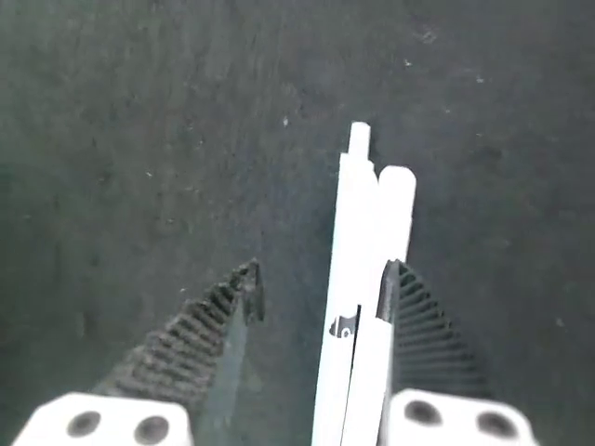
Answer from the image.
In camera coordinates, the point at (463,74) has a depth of 14 cm.
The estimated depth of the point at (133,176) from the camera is 14 cm.
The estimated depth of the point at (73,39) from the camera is 14 cm.
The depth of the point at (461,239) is 15 cm.
